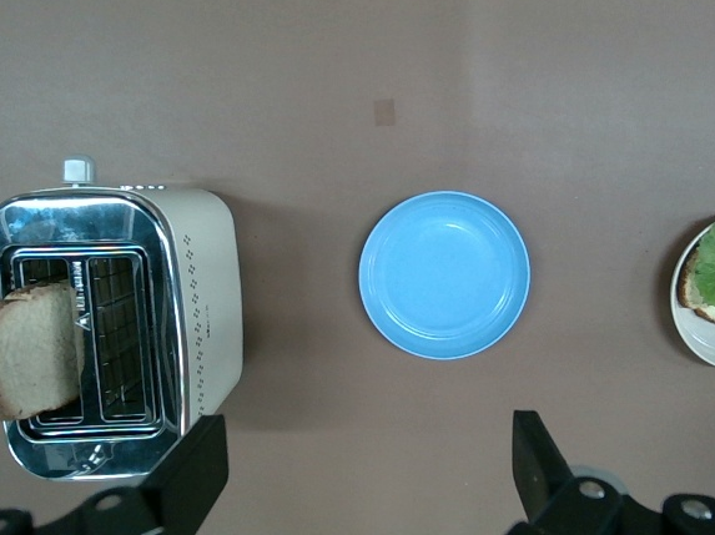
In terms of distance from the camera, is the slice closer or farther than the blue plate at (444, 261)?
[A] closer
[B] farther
A

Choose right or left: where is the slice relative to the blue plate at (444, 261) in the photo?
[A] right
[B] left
B

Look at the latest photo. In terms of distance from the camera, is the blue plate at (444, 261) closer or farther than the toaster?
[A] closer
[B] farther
B

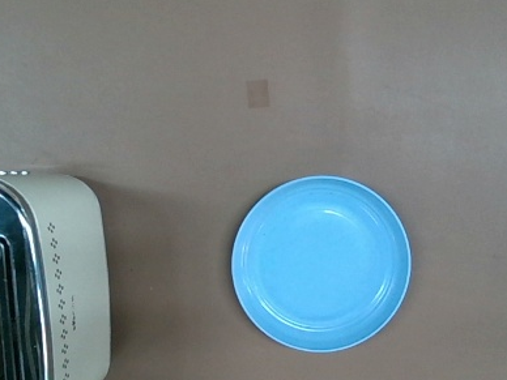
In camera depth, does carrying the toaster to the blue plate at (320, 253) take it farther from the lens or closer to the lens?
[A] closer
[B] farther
B

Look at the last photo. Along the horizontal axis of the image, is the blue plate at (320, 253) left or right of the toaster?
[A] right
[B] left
A

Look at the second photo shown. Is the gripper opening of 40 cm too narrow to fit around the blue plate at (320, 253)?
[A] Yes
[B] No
B

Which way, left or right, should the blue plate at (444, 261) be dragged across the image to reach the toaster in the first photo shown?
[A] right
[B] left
B

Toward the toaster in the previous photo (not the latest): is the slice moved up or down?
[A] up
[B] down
A

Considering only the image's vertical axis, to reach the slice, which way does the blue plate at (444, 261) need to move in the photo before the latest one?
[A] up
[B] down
B

